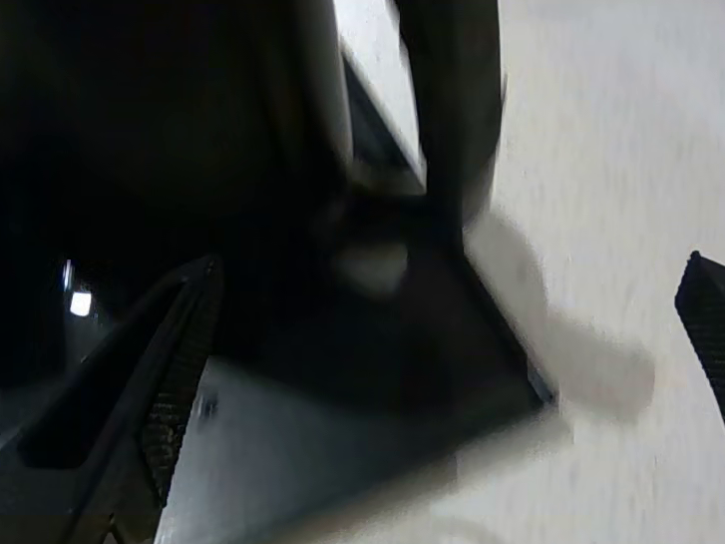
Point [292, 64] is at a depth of 0.193 m.
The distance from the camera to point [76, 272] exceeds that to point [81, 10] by 0.114 m.
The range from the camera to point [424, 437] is 0.242 m.
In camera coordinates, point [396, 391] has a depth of 0.253 m.
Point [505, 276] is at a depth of 0.289 m.
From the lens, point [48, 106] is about 0.186 m away.
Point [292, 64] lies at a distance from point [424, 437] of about 0.140 m.
